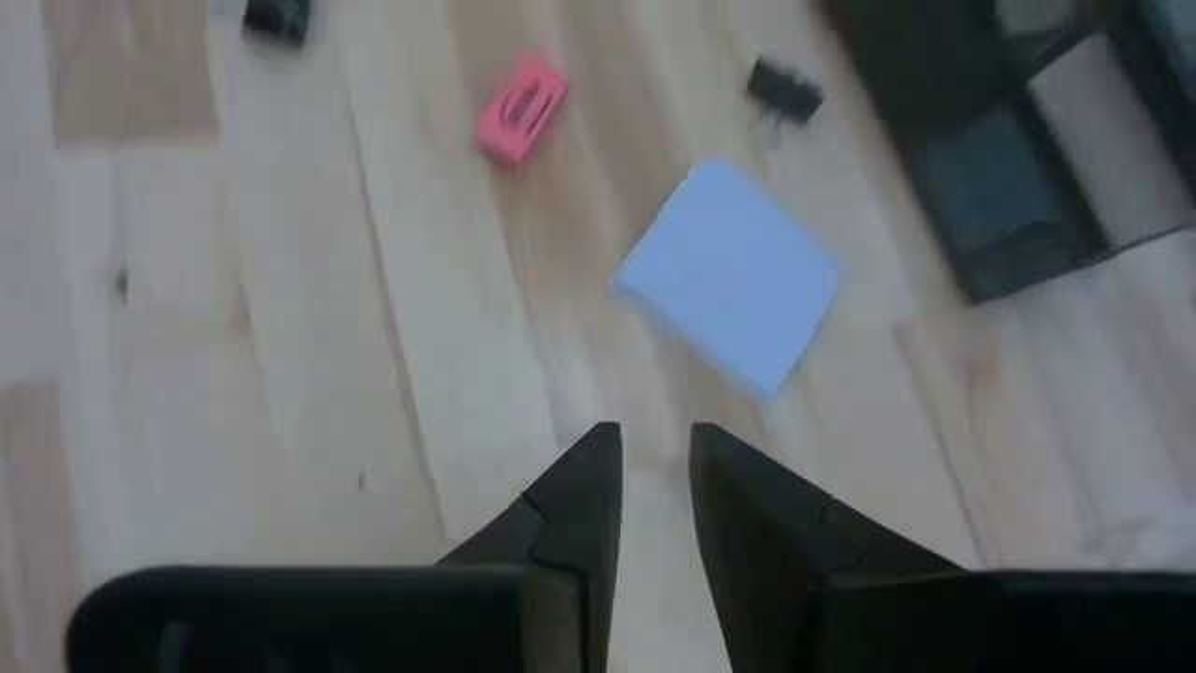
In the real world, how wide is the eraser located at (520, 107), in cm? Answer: Just about 2.2 centimetres.
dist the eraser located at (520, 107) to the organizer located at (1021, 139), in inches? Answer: Just about 10.5 inches.
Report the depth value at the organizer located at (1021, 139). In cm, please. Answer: I'd estimate 31.8 centimetres.
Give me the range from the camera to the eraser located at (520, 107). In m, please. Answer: The eraser located at (520, 107) sits about 0.234 metres away.
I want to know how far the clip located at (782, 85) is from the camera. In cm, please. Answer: The depth is 26.9 centimetres.
